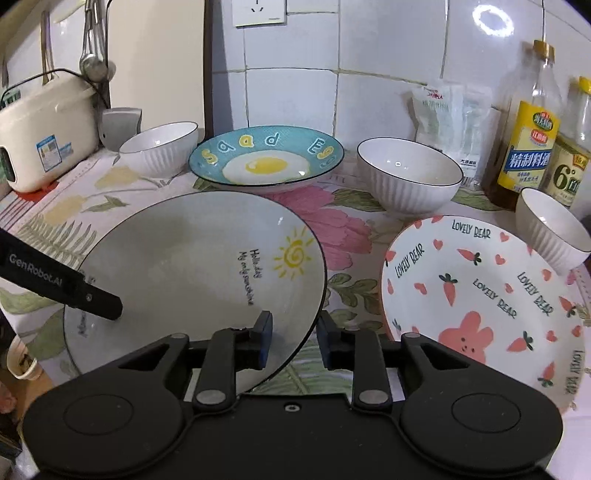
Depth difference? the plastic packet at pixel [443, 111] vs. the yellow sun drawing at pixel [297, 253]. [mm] It's 101 mm deeper.
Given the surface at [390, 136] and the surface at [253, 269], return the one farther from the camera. The surface at [390, 136] is deeper.
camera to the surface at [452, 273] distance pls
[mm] It's roughly 209 mm from the lens.
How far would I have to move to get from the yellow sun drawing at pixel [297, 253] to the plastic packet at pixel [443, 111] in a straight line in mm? 289 mm or so.
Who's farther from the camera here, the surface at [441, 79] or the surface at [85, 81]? The surface at [85, 81] is the farther one.
